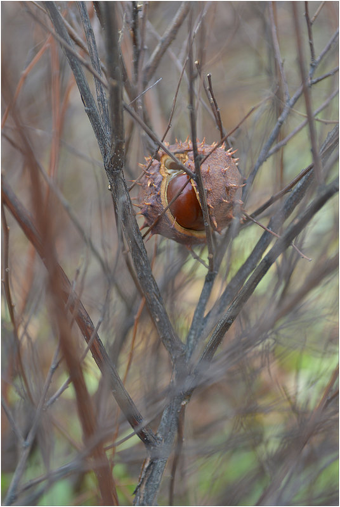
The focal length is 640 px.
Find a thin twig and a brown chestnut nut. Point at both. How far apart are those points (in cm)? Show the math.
Thin twig: pixel (198, 162), depth ≈ 28.0 cm
Brown chestnut nut: pixel (188, 199), depth ≈ 31.2 cm
Difference in the image plane ≈ 1.4 cm
Depth difference = 31.2 − 28.0 = 3.2 cm
Total distance = √(difference in the image plane² + depth difference²) = √(1.4² + 3.2²) = 3.5 cm
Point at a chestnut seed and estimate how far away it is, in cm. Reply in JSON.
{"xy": [184, 204], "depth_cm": 31.2}
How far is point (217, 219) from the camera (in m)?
0.32
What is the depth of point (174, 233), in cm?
31.8
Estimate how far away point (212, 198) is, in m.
0.31
